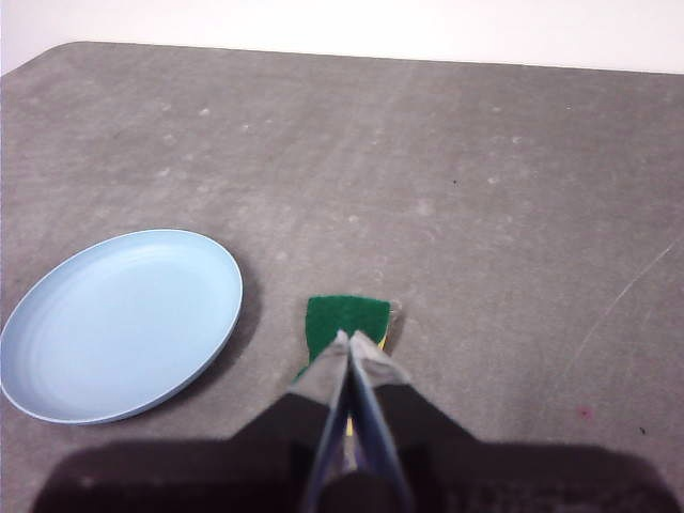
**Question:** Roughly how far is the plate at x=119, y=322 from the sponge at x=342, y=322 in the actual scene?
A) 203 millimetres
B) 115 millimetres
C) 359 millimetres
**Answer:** A)

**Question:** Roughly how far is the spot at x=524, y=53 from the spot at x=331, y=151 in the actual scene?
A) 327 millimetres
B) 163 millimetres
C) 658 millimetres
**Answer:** A)

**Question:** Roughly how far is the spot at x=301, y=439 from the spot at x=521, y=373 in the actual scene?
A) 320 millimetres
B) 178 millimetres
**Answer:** A)

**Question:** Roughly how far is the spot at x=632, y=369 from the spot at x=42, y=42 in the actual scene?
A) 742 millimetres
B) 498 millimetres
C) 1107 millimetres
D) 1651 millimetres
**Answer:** C)

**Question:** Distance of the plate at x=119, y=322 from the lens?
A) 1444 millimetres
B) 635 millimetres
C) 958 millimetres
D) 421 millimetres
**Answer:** D)

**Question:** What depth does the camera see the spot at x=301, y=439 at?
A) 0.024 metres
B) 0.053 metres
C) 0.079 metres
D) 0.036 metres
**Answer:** C)

